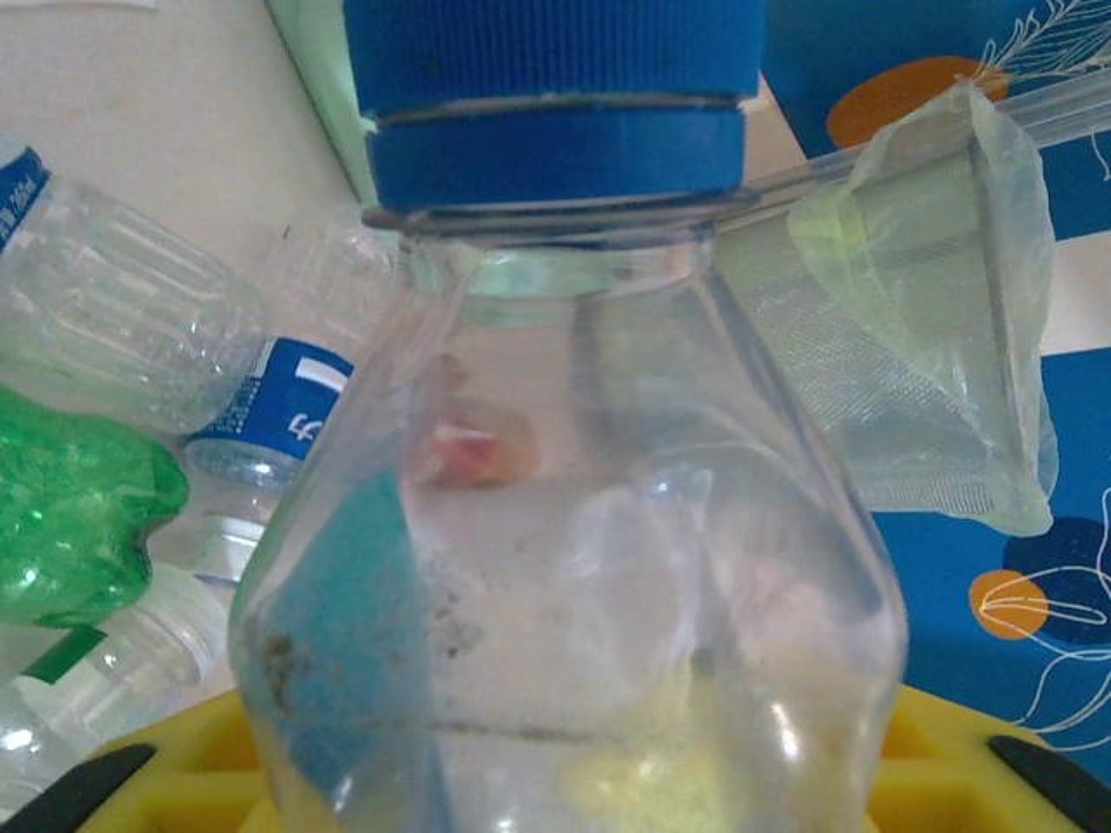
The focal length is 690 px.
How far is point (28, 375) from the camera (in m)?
0.189
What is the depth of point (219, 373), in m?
0.220
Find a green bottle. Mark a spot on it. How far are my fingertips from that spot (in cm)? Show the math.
Where the fingertips would meet: pixel (567, 669), depth ≈ 9.4 cm
Green bottle: pixel (87, 485), depth ≈ 18.0 cm
Ahead = object depth − fingertip depth = 18.0 − 9.4 = 8.6 cm
Right of the fingertips ≈ -12.6 cm
Down from the fingertips ≈ -1.6 cm
Distance = √(ahead² + right² + down²) = √(8.6² + (-12.6)² + (-1.6)²) = 15.3 cm
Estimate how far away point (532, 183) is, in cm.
7.9
